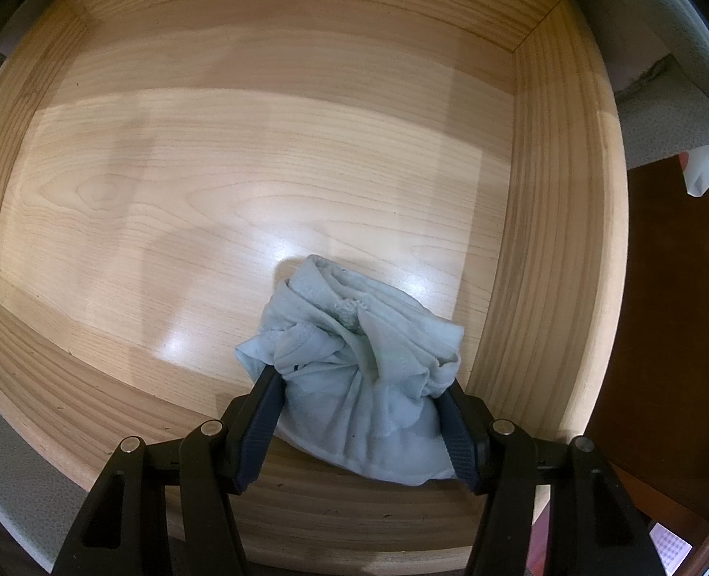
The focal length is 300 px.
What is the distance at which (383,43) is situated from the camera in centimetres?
11.1

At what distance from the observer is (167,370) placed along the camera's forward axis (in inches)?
4.39

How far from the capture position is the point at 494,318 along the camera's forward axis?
118 mm

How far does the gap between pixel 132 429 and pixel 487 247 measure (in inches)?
6.98

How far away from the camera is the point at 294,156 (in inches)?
4.40

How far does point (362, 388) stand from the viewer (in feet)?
0.296

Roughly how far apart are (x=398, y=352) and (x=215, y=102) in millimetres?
133

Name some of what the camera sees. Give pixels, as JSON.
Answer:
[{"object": "wooden drawer", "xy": [550, 236]}, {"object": "bunched pale-blue underwear", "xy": [359, 366]}]

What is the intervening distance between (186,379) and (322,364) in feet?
0.226

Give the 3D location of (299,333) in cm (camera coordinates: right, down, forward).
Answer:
(-1.7, 1.4, 9.0)

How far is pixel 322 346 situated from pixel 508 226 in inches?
3.76

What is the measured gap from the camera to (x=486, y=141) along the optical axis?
0.117 metres

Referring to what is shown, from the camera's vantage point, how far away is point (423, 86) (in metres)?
0.114

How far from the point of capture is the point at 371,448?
0.086 m

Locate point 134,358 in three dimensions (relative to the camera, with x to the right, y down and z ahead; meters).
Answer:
(-0.104, 0.033, 0.110)
